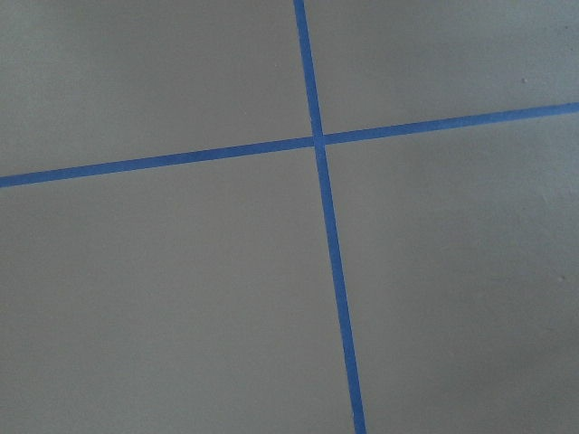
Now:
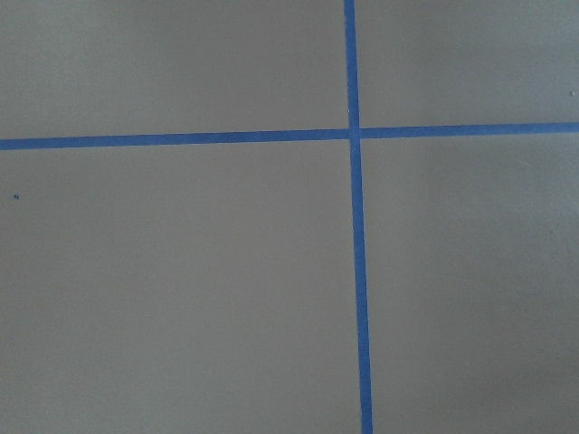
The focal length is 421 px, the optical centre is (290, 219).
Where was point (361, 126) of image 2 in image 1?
[324, 132]
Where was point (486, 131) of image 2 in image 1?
[445, 125]
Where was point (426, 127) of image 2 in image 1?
[387, 128]
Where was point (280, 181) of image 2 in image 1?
[250, 194]
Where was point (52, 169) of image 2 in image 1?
[25, 205]
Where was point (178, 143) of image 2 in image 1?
[147, 167]
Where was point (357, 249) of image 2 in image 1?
[333, 252]
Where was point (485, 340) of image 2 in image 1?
[466, 328]
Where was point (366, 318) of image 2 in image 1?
[349, 319]
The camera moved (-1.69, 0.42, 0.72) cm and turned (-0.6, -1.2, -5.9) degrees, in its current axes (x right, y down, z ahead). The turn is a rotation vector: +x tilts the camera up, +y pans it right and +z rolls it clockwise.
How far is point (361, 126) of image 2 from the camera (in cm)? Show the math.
Same point in image 1: (324, 132)
Lens distortion: small
With the camera's turn undone = (324, 132) rotated by (0.6, 1.2, 5.9) degrees = (342, 132)
Parallax in x = 342 - 361 = -19 px
Pixels from centre = 342 - 290 = 52 px
Depth = (focal length × move right - pixels from centre × move ahead) / parallax = (421 × (-1.69) - 52 × 0.72) / (-19) = (-711.49 - 37.44) / (-19) = -748.93 / (-19) = 39.4 cm
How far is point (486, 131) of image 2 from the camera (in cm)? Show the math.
Same point in image 1: (445, 125)
Lens distortion: small
With the camera's turn undone = (445, 125) rotated by (0.6, 1.2, 5.9) degrees = (465, 137)
Parallax in x = 465 - 486 = -21 px
Pixels from centre = 465 - 290 = 175 px
Depth = (focal length × move right - pixels from centre × move ahead) / parallax = (421 × (-1.69) - 175 × 0.72) / (-21) = (-711.49 - 126) / (-21) = -837.49 / (-21) = 39.9 cm
